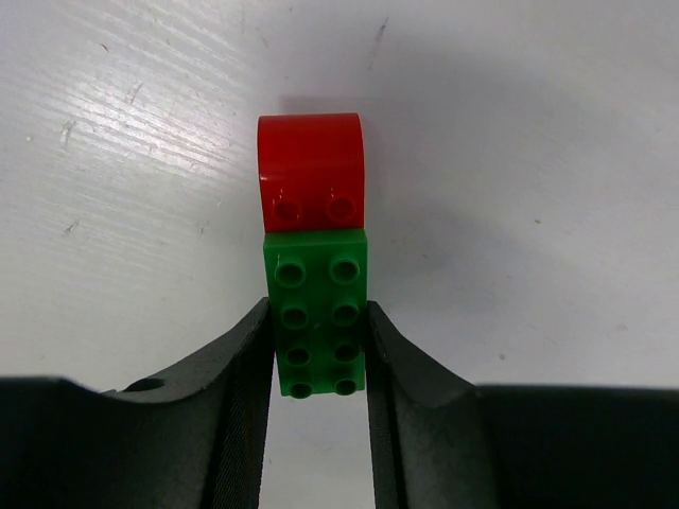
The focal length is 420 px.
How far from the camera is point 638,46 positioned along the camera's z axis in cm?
14.5

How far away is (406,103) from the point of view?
0.148 metres

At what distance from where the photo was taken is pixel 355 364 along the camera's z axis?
0.145m

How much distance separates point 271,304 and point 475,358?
0.419ft

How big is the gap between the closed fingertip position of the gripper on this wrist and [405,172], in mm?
61

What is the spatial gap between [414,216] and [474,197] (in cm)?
2.5

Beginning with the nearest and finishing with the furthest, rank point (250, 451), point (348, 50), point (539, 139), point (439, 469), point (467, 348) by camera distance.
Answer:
1. point (439, 469)
2. point (250, 451)
3. point (348, 50)
4. point (539, 139)
5. point (467, 348)

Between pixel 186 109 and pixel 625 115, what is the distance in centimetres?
16.3

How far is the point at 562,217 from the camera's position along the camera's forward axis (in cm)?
17.6

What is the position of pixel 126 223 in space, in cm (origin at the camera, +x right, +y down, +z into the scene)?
(-8.2, -1.3, 16.1)

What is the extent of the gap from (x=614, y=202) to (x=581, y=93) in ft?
0.168

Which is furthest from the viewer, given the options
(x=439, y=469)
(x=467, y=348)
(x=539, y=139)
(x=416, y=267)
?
(x=467, y=348)

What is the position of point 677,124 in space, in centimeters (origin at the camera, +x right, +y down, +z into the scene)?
(13.2, -5.2, 16.0)

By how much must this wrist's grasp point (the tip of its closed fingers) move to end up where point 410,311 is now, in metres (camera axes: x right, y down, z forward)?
(0.039, 0.007, 0.043)

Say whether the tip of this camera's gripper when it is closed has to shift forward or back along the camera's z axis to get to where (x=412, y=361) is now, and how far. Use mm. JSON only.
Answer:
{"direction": "back", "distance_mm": 59}

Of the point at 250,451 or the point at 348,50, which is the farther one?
the point at 348,50

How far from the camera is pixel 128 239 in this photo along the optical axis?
0.539ft

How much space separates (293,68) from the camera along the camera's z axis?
13.9 cm

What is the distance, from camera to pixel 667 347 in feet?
0.719

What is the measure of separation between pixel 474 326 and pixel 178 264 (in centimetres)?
13.9

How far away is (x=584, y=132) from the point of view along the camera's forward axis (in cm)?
15.9

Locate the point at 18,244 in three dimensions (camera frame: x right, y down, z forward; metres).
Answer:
(-0.126, -0.005, 0.162)

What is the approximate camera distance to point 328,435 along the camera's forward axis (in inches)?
9.05

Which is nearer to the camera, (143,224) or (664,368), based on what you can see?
(143,224)

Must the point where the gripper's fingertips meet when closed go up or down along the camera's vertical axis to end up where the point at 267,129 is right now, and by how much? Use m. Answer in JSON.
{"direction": "up", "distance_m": 0.055}

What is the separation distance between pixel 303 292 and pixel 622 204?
5.64 inches
